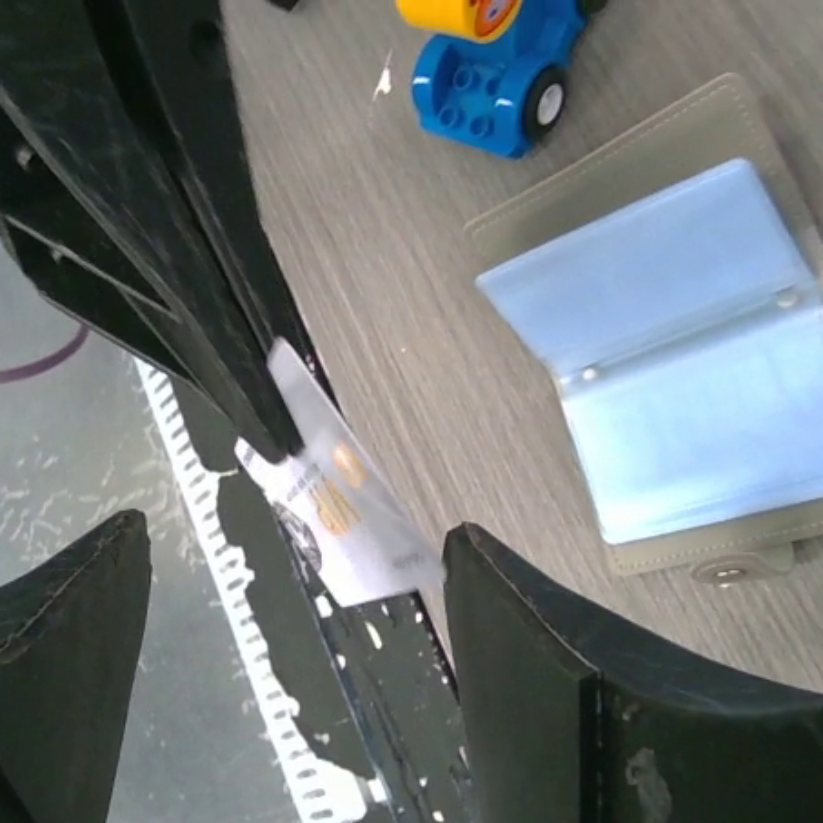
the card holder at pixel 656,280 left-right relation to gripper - right
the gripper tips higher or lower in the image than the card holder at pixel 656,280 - lower
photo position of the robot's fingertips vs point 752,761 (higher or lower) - higher
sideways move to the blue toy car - right: 7.6 cm
